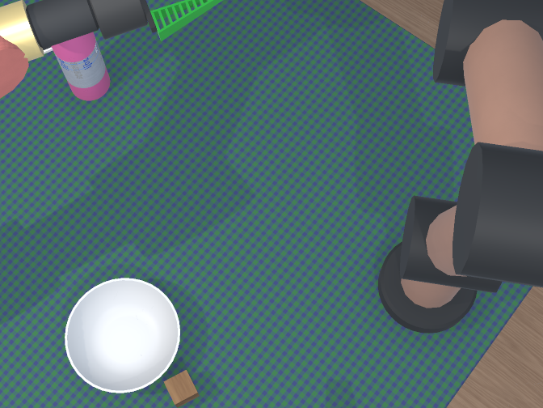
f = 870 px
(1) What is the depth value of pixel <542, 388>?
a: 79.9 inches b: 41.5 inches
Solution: a
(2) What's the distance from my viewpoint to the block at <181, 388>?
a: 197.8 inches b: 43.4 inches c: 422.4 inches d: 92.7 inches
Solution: b
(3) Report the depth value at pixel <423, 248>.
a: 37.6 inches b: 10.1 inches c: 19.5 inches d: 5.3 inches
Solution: a
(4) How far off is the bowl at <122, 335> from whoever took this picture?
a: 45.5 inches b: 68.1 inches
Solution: a
